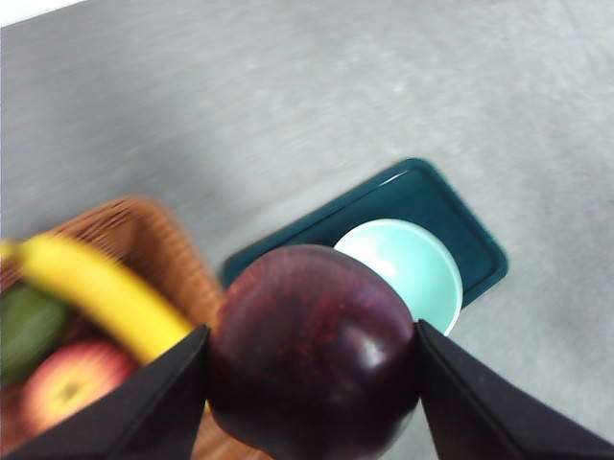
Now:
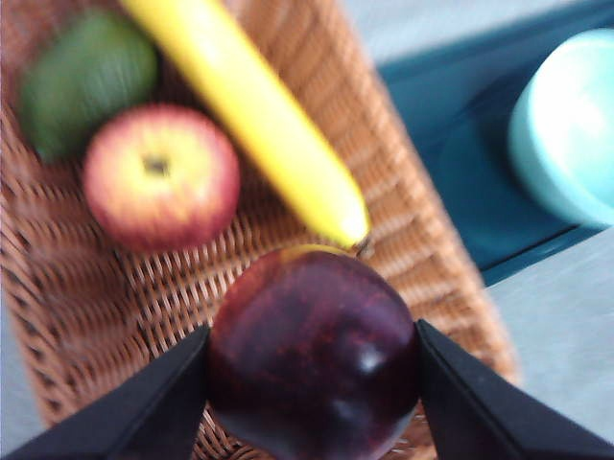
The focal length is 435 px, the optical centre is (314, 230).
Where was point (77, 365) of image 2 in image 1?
out of view
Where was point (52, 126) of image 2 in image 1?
[0, 370]
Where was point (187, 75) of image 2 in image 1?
[87, 316]
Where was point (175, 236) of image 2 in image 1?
hidden
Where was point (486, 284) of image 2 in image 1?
hidden
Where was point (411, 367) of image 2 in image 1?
on the gripper
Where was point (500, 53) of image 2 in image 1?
[321, 229]
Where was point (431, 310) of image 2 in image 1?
hidden
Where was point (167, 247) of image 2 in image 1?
hidden
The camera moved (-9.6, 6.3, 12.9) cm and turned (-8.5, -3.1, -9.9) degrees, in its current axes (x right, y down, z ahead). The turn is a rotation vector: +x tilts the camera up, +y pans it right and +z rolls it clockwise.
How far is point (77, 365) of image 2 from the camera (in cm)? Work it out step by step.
In image 1: out of view, so can't triangulate
Depth ≈ 18.7 cm
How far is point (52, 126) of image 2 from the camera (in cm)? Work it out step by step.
In image 1: (0, 370)
Lens distortion: small
Corrected for the turn = (0, 370) rotated by (8.5, 3.1, 9.9) degrees = (29, 248)
Shift in y = 248 − 126 = 122 px
Pixels from centre = 248 − 230 = 18 px
Depth = (focal length × move down − pixels from centre × move ahead) / shift = (435 × 6.3 − 18 × 12.9) / 122 = (2740.5 − 232.2) / 122 = 2508.3 / 122 = 20.6 cm
